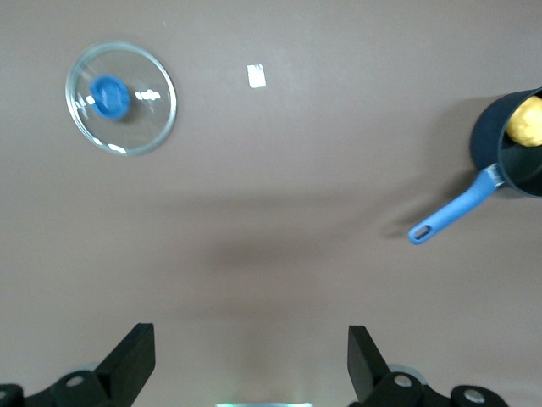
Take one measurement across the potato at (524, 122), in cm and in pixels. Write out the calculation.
Real size ≈ 7.1 cm
Opposite edges: (524, 102), (524, 146)
Size in pixels = 146 - 102 = 44 px
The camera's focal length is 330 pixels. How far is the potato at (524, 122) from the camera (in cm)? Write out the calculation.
Depth = focal length × real size / size in pixels = 330 × 7.1 / 44 = 53.2 cm
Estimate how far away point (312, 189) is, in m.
0.574
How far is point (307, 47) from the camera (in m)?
0.517
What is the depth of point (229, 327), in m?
0.638
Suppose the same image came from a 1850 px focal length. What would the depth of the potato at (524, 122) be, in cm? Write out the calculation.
Depth = focal length × real size / size in pixels = 1850 × 7.1 / 44 = 298.5 cm
